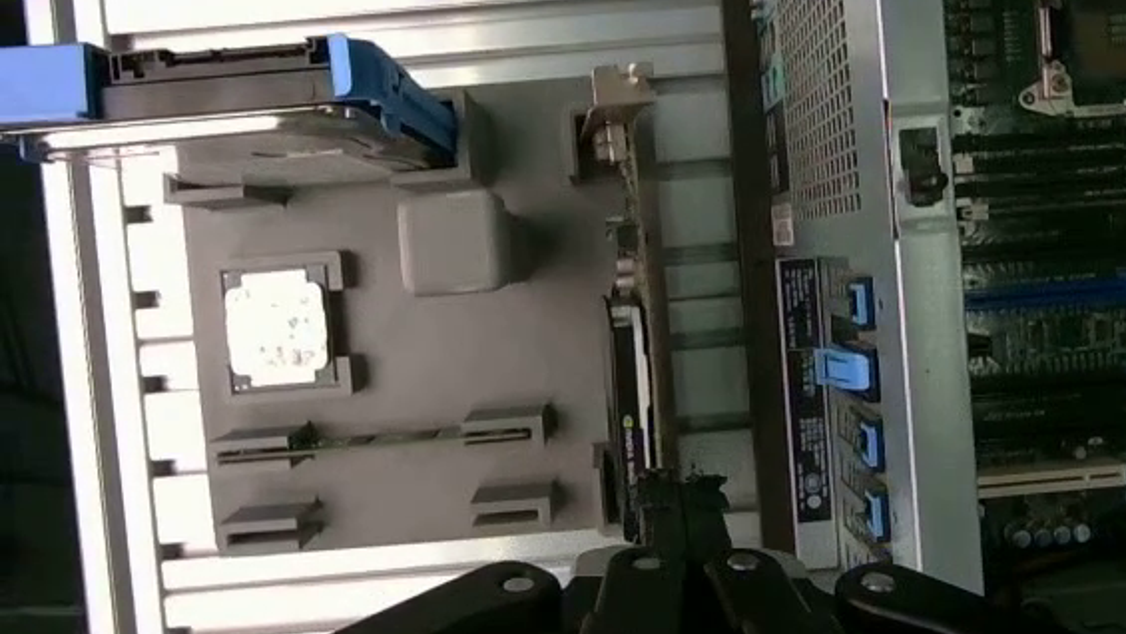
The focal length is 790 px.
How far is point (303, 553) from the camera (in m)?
0.370
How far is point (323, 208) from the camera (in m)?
0.356
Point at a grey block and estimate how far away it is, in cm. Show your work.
Pixel: (499, 505)
Opposite edges: (471, 505), (553, 505)
Apparent span = 553 − 471 = 82 px
Actual span ≈ 3.6 cm
Distance from the camera = focal length × actual span / apparent span = 790 × 3.6 / 82 = 34.7 cm
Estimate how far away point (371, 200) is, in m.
0.355
